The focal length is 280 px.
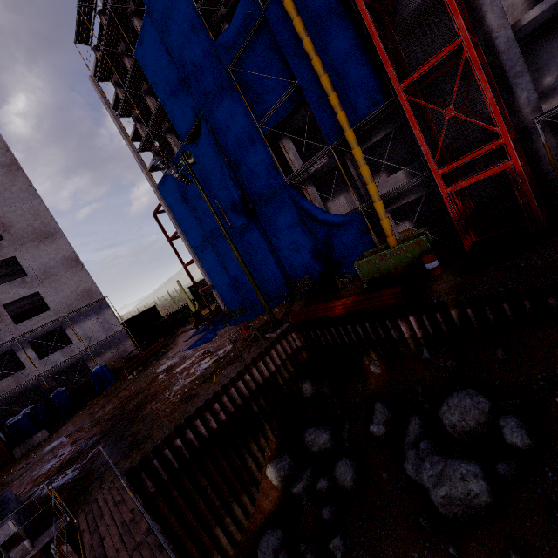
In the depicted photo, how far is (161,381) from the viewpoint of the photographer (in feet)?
63.7

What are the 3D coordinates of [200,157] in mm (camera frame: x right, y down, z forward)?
(-6494, -10122, 23219)

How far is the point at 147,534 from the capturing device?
6.61 m

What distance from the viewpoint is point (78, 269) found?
30547mm

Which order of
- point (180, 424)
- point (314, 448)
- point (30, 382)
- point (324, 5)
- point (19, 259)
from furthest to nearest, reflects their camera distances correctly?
point (19, 259) → point (30, 382) → point (324, 5) → point (314, 448) → point (180, 424)

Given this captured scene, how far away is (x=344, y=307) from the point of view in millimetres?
12977

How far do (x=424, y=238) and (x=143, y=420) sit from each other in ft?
53.0

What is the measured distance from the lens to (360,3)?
1158 cm

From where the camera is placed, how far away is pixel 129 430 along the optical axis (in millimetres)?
13664

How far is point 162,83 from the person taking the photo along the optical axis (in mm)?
22672

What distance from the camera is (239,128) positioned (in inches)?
776

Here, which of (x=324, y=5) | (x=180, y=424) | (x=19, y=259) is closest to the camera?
(x=180, y=424)

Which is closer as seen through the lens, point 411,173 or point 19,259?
point 411,173

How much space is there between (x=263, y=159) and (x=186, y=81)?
8872 millimetres

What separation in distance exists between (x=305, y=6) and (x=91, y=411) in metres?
29.5

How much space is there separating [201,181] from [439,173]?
19.3m

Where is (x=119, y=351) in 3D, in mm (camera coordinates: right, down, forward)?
(-17848, 8122, 31125)

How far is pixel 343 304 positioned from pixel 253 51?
16301mm

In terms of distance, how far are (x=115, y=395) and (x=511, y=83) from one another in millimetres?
31189

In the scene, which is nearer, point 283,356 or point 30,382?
point 283,356

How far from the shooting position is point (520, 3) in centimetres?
1338

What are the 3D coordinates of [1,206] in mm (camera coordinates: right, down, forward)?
(-27698, -7261, 27828)
